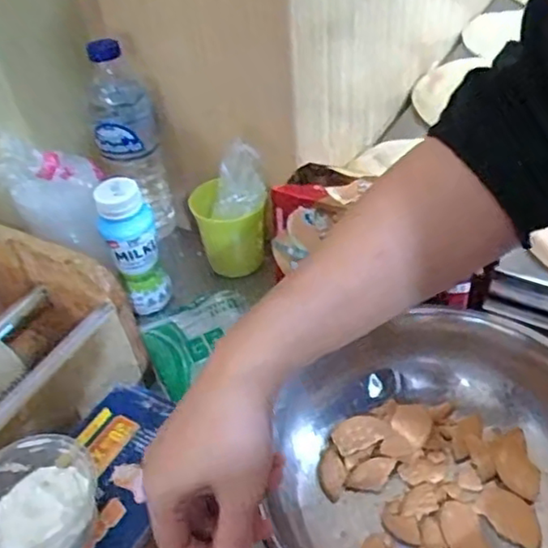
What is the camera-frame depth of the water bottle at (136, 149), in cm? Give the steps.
Opposite edges: (118, 42), (159, 236)
True size parallel to the image plane ≈ 21.4 cm
Size in the image = √((159 - 118)² + (236 - 42)²) = 198 px
Focal length ≈ 640 px
Distance from the camera = focal length × true size / size in the image = 640 × 21.4 / 198 = 69.2 cm
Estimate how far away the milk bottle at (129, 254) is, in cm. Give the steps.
Opposite edges: (105, 179), (163, 309)
True size parallel to the image plane ≈ 13.8 cm
Size in the image = √((163 - 105)² + (309 - 179)²) = 142 px
Distance from the camera = focal length × true size / size in the image = 640 × 13.8 / 142 = 62.2 cm
